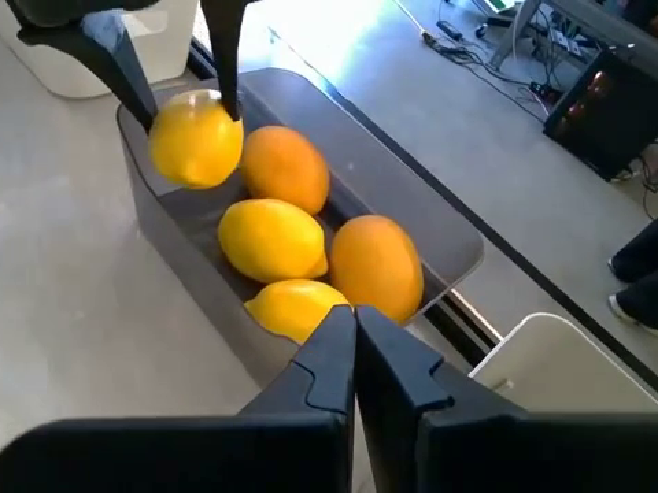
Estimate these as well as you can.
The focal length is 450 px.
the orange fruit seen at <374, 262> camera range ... 26 centimeters.
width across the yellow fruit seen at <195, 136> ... 5 centimeters.
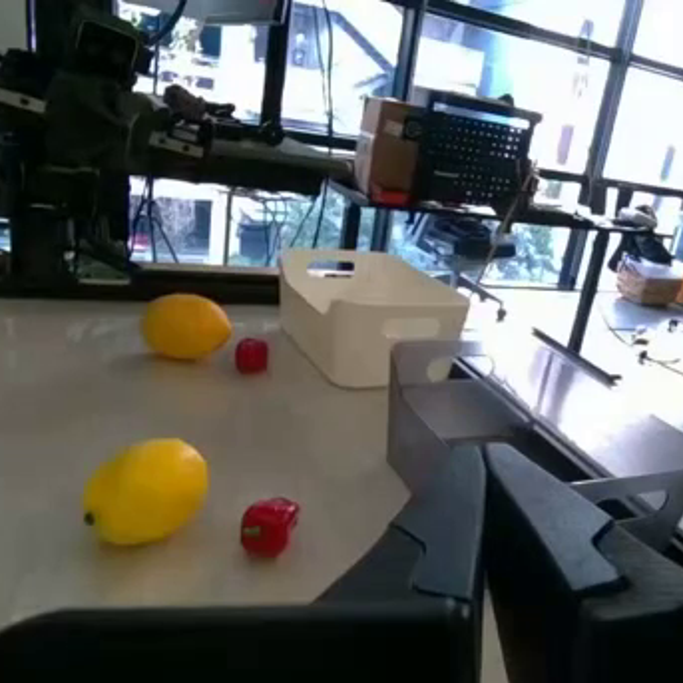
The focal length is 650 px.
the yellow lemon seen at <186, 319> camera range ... 55 centimeters.
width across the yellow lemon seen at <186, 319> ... 7 centimeters.
